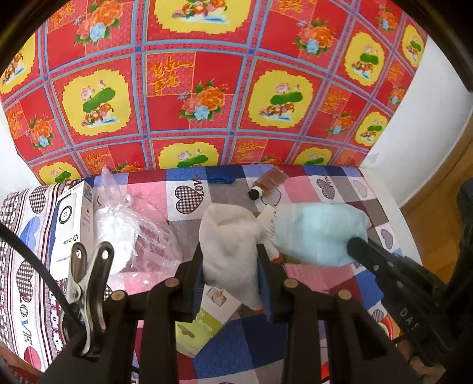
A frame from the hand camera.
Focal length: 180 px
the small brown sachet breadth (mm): 36
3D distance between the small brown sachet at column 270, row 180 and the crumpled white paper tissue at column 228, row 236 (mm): 263
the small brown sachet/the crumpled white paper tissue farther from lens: small brown sachet
